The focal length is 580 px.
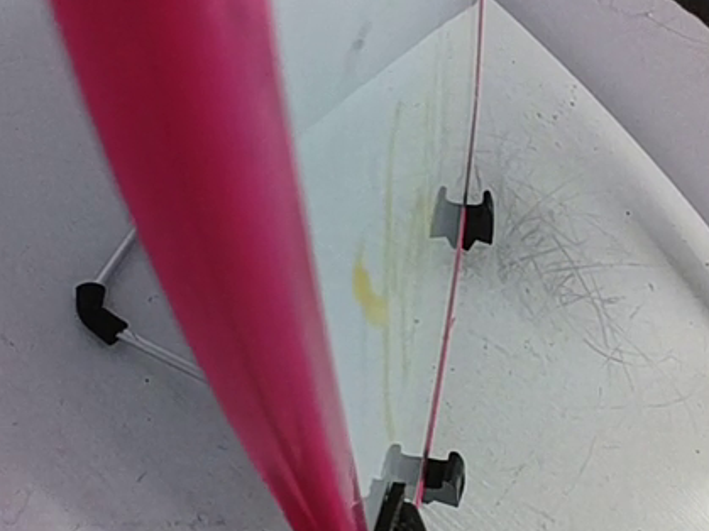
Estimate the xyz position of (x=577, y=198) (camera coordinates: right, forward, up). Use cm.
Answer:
(18.3, 44.7, 5.3)

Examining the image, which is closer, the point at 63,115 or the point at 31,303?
the point at 31,303

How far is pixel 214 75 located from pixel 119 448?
18.5cm

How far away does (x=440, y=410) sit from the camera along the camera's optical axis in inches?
10.62

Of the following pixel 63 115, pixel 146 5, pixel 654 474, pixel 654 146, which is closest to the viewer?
pixel 146 5

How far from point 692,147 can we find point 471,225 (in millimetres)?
432

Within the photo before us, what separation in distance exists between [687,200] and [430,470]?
57.4 cm

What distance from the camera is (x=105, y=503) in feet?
0.581

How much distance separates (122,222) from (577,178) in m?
0.377

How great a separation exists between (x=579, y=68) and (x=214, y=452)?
593 mm

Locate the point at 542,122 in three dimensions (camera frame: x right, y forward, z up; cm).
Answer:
(16.8, 48.4, 12.6)

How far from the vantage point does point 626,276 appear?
1.394ft

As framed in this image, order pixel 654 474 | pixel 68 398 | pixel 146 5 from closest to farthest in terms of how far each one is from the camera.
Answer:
pixel 146 5, pixel 68 398, pixel 654 474

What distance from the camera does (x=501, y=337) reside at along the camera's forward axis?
31.6cm

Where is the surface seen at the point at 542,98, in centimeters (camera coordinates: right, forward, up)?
(18.0, 51.6, 15.8)

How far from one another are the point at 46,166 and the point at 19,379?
0.098m

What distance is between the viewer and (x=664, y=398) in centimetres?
36.8

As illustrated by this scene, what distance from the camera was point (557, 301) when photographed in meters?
0.360

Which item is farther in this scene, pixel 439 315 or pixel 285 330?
pixel 439 315

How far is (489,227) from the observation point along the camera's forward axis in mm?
335

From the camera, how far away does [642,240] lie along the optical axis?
1.548ft

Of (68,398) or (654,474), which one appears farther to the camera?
(654,474)

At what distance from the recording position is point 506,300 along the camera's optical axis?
1.098 ft
